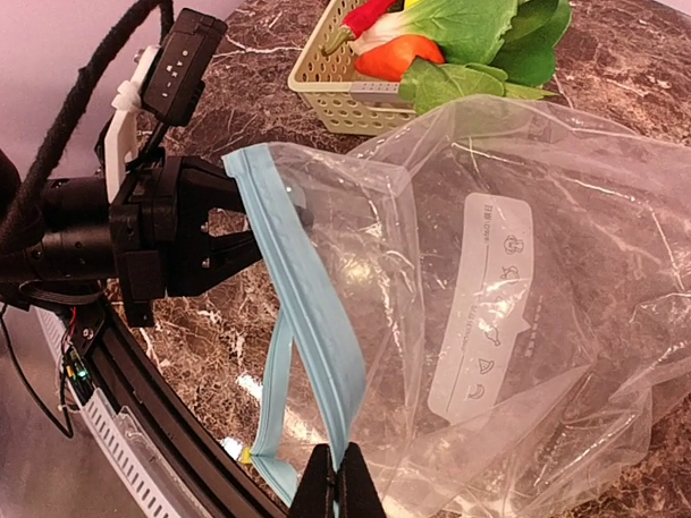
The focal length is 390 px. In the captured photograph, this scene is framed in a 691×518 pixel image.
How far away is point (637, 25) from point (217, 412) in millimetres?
616

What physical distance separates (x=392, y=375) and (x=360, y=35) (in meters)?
0.307

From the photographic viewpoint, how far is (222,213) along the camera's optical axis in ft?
1.289

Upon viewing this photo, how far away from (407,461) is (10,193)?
290mm

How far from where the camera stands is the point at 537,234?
0.926ft

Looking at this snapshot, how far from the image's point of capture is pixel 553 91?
1.046 ft

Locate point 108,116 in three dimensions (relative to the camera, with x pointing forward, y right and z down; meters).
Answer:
(0.532, -0.391, -0.238)

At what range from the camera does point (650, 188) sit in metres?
0.258

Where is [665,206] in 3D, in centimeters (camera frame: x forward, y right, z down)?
(25.0, 27.0, -4.4)

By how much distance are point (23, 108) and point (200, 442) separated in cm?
53.9

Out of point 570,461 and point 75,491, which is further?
point 75,491

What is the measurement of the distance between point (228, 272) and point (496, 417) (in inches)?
7.99

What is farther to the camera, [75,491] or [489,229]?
[75,491]

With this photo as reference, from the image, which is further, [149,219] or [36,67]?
[36,67]

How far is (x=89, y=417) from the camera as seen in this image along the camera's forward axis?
0.360 metres

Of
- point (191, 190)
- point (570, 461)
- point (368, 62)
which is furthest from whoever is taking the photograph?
point (368, 62)

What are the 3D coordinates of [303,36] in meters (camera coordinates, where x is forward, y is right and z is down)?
(0.467, -0.055, -0.301)

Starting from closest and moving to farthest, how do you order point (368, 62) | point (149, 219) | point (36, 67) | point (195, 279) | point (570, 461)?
point (149, 219)
point (195, 279)
point (570, 461)
point (368, 62)
point (36, 67)

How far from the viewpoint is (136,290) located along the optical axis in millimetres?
155

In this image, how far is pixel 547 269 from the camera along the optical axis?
0.273m

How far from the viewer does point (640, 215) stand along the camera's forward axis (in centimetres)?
25.7

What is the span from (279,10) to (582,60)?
441 millimetres

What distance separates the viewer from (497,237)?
0.288 meters
